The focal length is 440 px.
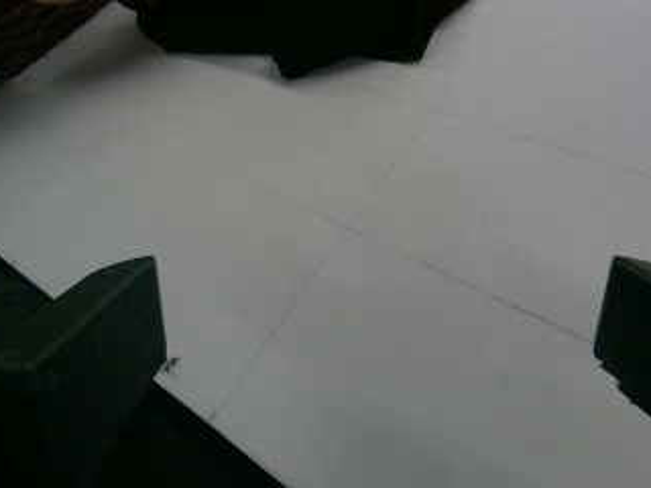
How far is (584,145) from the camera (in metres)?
0.227

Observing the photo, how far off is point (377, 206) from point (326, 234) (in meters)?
0.030

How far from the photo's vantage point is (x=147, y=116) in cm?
29.7

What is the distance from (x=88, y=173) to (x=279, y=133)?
12.3 cm

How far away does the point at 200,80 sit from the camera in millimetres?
307

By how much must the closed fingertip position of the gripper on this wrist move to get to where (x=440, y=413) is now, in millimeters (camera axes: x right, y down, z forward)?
(34, 61, 61)

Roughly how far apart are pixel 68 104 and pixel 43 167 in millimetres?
58

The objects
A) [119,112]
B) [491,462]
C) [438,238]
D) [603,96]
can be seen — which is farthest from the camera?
[119,112]

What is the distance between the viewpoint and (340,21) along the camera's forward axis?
10.43 inches

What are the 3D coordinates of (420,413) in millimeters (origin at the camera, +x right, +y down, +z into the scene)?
(38, 68, 175)

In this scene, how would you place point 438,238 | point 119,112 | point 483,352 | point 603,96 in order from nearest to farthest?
1. point 483,352
2. point 438,238
3. point 603,96
4. point 119,112

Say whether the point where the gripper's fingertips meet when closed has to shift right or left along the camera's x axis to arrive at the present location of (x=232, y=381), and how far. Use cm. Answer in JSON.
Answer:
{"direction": "left", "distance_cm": 5.2}

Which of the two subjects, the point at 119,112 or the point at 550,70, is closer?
the point at 550,70

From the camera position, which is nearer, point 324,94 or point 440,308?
point 440,308

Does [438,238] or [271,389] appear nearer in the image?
[271,389]

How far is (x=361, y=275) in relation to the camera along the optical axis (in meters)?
0.211

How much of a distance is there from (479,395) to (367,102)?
0.585 feet

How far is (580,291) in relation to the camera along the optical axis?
0.188 meters

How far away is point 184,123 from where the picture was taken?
288 mm

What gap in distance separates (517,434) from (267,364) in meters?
0.105

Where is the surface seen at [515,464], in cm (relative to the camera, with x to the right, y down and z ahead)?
(7.0, 8.1, 16.0)

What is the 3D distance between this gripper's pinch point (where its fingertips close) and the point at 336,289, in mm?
98

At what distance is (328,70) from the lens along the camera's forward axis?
290mm

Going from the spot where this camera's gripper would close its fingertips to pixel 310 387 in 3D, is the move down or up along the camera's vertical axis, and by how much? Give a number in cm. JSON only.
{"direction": "down", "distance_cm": 5.4}

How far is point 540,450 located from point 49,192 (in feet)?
0.968

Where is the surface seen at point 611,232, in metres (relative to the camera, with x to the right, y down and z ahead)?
(0.132, -0.005, 0.200)

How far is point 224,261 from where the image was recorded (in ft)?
0.748
